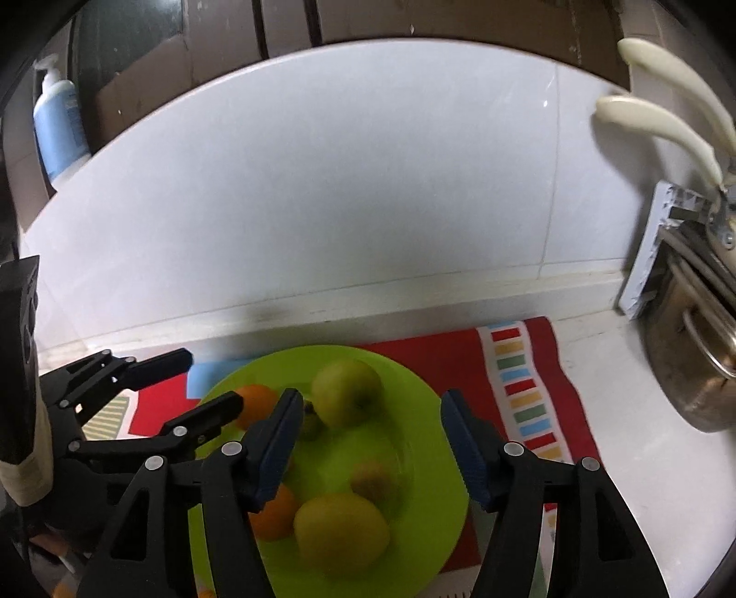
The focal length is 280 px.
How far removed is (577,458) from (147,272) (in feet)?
1.277

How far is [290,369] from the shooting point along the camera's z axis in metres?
0.230

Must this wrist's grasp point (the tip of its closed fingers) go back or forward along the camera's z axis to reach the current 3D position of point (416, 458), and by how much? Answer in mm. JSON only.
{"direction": "forward", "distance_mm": 35}

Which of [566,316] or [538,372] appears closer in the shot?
[538,372]

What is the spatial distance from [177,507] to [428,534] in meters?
0.131

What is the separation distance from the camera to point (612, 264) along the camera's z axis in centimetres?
22.7

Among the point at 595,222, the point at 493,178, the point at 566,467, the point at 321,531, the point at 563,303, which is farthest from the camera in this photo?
the point at 563,303

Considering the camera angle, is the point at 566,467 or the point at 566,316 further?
the point at 566,316

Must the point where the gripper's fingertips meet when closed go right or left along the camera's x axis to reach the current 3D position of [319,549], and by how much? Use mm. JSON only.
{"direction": "left", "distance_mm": 27}

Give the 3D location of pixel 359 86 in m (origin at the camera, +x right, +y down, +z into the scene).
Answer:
(-0.008, -0.141, 0.132)

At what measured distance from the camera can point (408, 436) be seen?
177mm

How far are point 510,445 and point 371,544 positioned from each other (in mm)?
89

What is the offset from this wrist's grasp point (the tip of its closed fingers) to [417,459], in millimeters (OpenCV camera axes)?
(28, 55, 34)

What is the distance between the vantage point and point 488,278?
0.762 ft

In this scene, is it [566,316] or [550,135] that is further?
[566,316]

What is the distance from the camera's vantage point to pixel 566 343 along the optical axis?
0.228 meters

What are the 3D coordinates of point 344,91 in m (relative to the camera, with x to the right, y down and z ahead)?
(-0.017, -0.138, 0.133)

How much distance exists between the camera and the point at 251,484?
2.56 inches

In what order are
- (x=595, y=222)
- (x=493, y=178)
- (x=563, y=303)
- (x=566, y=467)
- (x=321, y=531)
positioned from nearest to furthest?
(x=566, y=467), (x=321, y=531), (x=493, y=178), (x=595, y=222), (x=563, y=303)

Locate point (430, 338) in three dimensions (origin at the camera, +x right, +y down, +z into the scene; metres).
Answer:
(0.049, 0.019, 0.237)

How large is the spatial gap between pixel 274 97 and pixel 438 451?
248 millimetres

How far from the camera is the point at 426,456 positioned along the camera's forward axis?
0.535 feet

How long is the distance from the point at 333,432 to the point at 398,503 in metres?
0.072

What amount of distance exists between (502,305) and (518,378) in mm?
66

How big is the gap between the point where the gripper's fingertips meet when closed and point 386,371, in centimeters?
8.6

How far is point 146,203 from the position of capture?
160 mm

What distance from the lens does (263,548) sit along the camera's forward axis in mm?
128
